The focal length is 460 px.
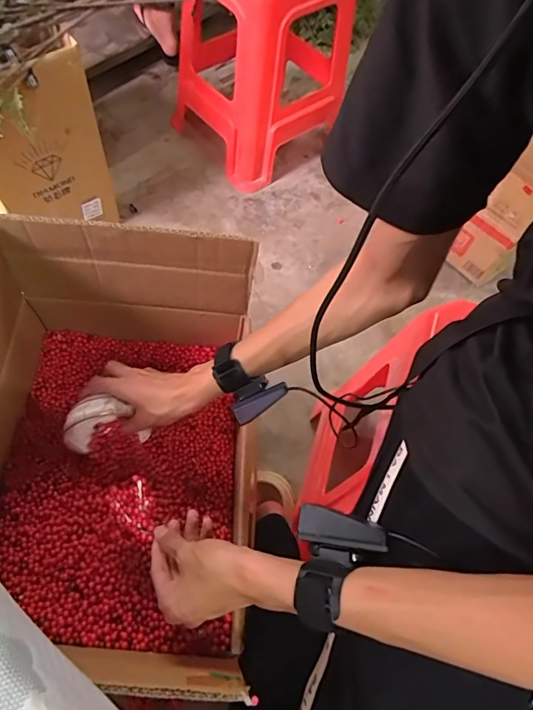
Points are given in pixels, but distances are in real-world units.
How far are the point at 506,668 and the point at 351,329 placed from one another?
0.948ft

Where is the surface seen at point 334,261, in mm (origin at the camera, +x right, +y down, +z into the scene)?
(181, -251, 1274)

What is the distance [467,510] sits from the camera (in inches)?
13.19

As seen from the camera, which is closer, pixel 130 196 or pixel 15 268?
pixel 15 268

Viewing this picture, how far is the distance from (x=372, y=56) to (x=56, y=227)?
351mm

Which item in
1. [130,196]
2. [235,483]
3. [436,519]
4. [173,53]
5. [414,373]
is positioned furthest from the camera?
[173,53]

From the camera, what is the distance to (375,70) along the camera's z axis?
11.85 inches

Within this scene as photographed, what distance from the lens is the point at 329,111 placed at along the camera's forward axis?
53.24 inches

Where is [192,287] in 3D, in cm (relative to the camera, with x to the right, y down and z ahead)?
(-9.7, -8.6, 58.6)

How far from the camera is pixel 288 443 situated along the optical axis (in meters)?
0.972

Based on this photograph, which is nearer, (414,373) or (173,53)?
(414,373)

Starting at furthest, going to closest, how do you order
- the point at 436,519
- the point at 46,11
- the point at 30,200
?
the point at 30,200, the point at 46,11, the point at 436,519

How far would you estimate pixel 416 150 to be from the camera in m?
0.246

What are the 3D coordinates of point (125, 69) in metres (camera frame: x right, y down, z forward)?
(-0.478, -0.960, 1.553)

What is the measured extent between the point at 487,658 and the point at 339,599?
93 mm

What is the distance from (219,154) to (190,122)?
0.438 ft

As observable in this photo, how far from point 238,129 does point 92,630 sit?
121.1cm

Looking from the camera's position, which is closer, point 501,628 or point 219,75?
point 501,628

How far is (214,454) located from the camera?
64.5 cm

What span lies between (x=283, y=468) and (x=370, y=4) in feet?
5.696

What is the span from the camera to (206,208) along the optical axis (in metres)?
1.297

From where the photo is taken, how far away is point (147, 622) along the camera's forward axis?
0.472m

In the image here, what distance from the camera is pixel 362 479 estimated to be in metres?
0.601
